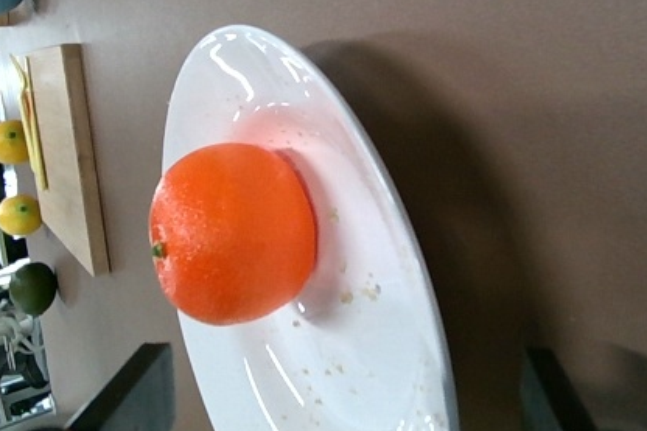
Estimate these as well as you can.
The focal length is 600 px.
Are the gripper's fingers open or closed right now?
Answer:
Open, wide apart
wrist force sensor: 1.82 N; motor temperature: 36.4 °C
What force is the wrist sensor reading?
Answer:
1.82 N
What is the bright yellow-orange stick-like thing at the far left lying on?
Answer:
A wooden board
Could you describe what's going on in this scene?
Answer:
A robot's gripper is positioned over a brownish surface, close to a round orange fruit and shiny white dishware scattered with crumbs. Off to the left there are a wooden board, two yellow fruits and a dark green one, with some clutter beyond them. The picture looks as though it was taken with the camera turned sideways.
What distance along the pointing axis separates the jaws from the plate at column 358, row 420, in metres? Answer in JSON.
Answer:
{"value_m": 0.070}
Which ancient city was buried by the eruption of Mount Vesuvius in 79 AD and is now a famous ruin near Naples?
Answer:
Pompeii was buried by that eruption.
